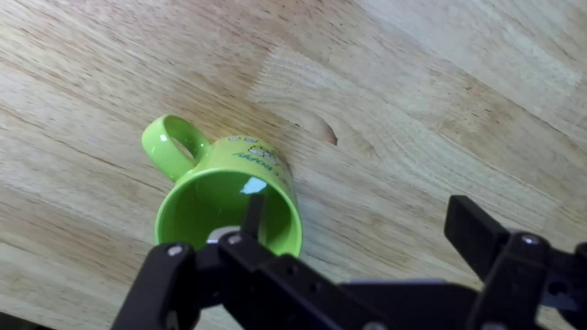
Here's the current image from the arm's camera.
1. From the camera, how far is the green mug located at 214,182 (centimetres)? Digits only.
28.1
